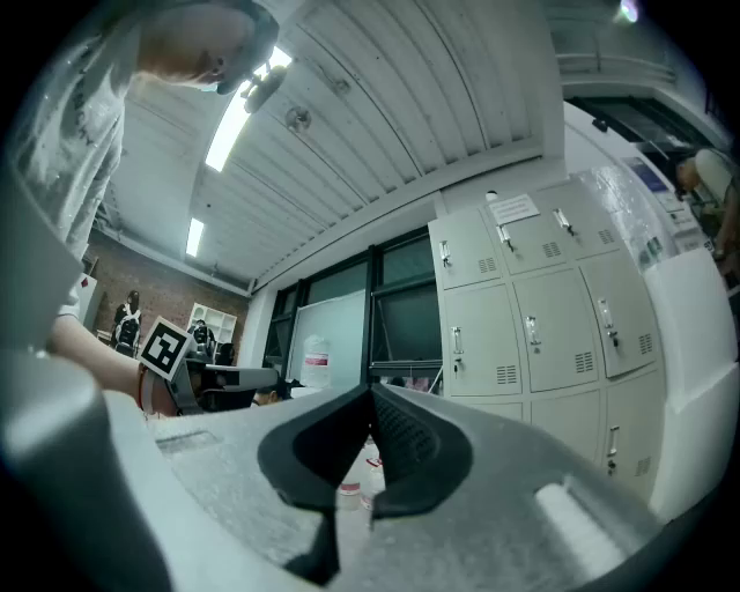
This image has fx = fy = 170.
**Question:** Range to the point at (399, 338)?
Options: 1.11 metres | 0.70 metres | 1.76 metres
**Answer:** 1.76 metres

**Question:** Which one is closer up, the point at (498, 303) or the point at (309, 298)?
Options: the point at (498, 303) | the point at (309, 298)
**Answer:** the point at (498, 303)

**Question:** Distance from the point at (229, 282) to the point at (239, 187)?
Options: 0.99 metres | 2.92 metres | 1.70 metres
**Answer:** 2.92 metres

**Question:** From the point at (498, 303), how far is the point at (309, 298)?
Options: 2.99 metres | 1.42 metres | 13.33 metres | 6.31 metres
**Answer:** 2.99 metres

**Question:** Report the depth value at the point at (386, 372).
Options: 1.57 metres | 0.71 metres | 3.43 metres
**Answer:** 1.57 metres

